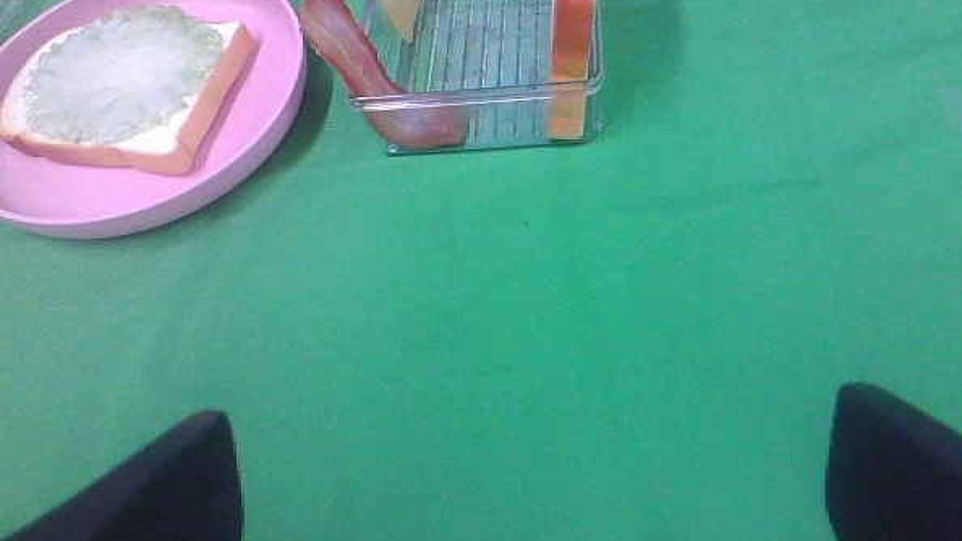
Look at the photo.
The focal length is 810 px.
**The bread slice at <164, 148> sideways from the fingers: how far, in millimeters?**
Roughly 181 millimeters left.

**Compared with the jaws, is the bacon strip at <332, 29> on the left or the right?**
That's left.

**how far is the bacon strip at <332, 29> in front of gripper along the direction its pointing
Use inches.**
12.2 inches along the approach axis.

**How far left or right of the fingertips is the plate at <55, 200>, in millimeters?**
244 millimeters left to line up with the plate at <55, 200>.

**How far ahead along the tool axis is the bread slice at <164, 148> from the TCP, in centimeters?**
Close to 32.7 centimeters.

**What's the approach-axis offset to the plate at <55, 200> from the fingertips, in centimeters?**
About 32.8 centimeters, forward only.

